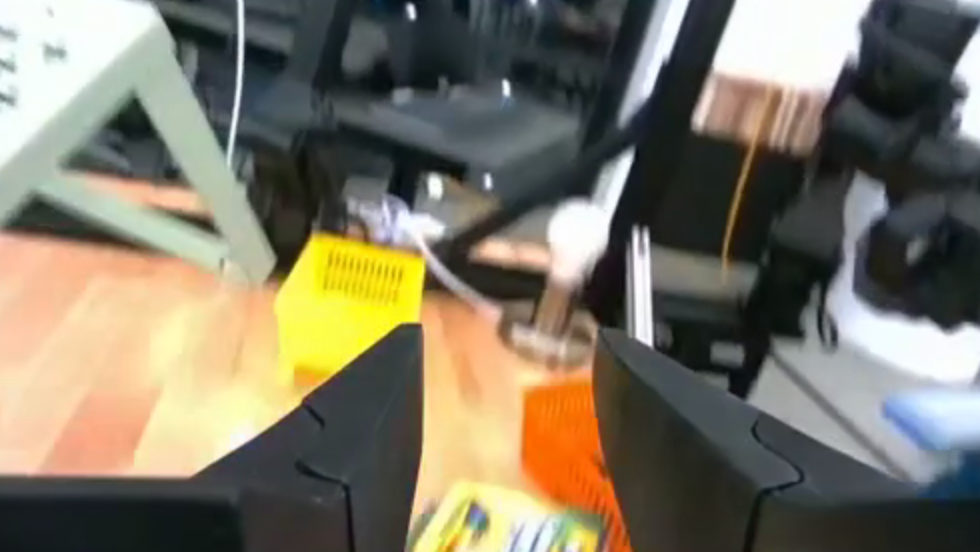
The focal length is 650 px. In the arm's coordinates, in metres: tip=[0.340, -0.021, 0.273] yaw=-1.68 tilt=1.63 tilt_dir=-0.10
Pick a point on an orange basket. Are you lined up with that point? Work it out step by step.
Orange basket: pixel (565, 467)
Spot straight below the gripper: below the picture
Error right in the picture ≈ 0.118 m
Error up in the picture ≈ 0.273 m
Picture right, in the arm's axes = (cos(yaw), sin(yaw)) = (cos(-1.68), sin(-1.68)) = (-0.109, -0.994)
Picture up, in the arm's axes = (-sin(yaw), cos(yaw)) = (0.994, -0.109)
Move = error right × picture right + error up × picture up = 0.118 × (-0.109, -0.994) + 0.273 × (0.994, -0.109) = (0.259, -0.147) m
Goal = tip + move = (0.340, -0.021) + (0.259, -0.147) = (0.599, -0.168) m
Length of the move = √(0.259² + (-0.147)²) = 0.298 m
Lined up (within 0.02 m)? 0.298 ≥ 0.02, so no
